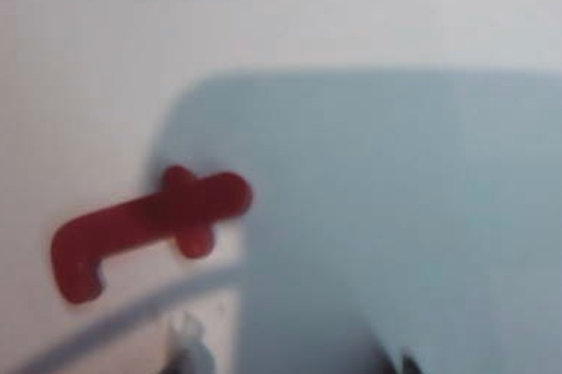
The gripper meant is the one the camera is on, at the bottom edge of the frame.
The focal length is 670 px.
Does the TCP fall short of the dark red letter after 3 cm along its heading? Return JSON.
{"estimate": false}
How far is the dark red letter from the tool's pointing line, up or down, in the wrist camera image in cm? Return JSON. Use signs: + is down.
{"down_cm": -1.1}
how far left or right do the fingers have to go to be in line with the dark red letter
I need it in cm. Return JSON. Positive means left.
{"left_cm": 2.4}
